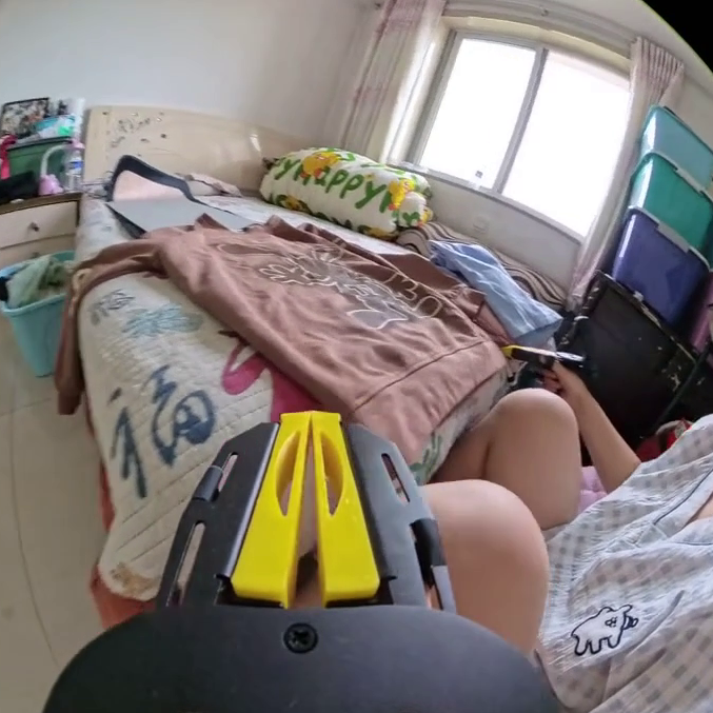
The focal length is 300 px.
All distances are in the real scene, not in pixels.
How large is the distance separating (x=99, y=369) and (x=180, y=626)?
0.337m

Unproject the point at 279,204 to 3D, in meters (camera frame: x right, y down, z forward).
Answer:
(-0.533, -1.159, 2.057)

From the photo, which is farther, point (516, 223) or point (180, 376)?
point (516, 223)

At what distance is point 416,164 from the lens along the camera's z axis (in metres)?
2.399

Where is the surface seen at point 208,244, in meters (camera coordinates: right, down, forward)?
(-0.322, -0.264, 0.596)

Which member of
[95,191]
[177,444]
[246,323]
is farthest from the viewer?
[95,191]

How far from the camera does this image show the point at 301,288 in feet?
1.665

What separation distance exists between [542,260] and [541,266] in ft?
0.147

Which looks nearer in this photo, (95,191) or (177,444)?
(177,444)

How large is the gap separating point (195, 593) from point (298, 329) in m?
0.330

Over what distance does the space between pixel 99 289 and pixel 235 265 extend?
248mm

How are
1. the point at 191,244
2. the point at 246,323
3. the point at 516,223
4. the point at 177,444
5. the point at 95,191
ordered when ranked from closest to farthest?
the point at 177,444
the point at 246,323
the point at 191,244
the point at 95,191
the point at 516,223

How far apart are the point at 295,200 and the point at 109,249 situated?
5.964ft

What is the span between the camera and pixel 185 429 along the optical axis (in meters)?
0.198

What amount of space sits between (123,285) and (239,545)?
49.5cm

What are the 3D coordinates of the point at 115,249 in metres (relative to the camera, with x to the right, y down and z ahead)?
(-0.450, -0.232, 0.436)

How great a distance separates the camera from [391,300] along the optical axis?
612 millimetres

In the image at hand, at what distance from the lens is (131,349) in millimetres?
260

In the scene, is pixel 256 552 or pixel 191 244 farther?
pixel 191 244

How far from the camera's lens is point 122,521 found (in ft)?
0.523

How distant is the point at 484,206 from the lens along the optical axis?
77.41 inches

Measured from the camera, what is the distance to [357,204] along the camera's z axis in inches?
71.91

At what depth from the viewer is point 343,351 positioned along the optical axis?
13.36 inches
